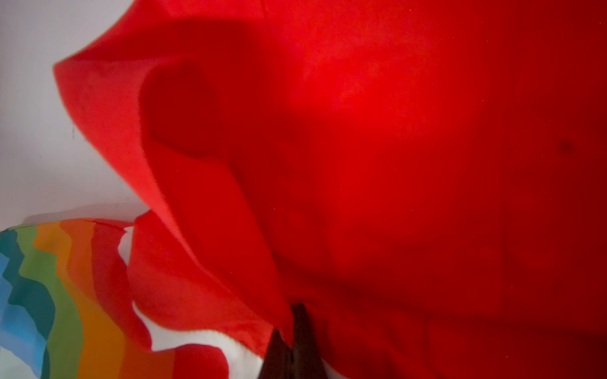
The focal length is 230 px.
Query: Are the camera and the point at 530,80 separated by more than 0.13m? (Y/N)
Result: N
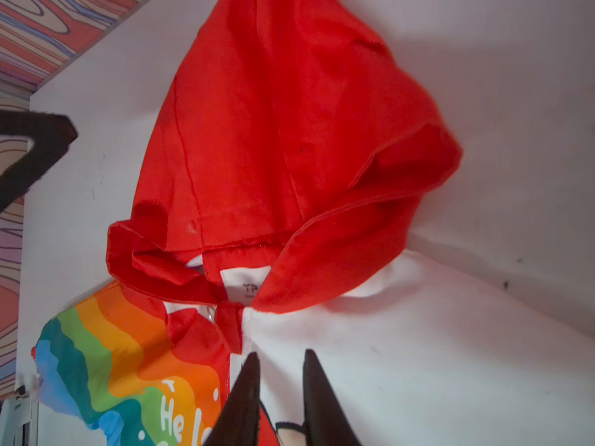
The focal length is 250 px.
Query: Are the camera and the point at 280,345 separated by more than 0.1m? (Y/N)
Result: Y
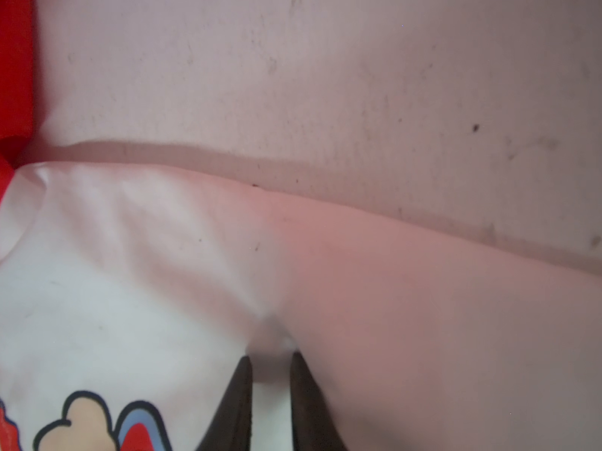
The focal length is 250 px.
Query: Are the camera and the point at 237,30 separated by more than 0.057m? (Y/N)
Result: Y
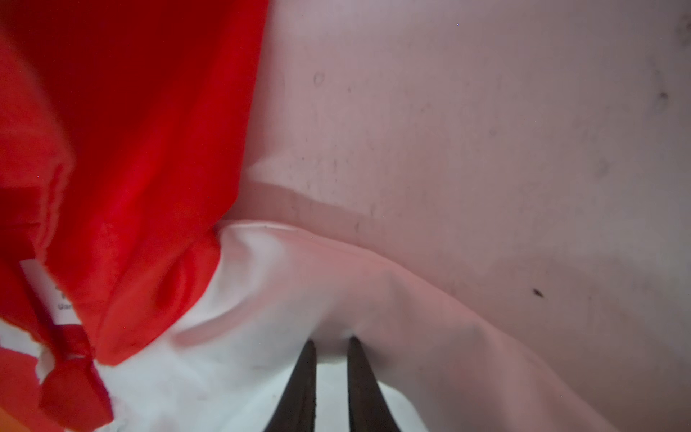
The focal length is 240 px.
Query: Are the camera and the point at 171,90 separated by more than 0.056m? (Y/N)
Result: Y
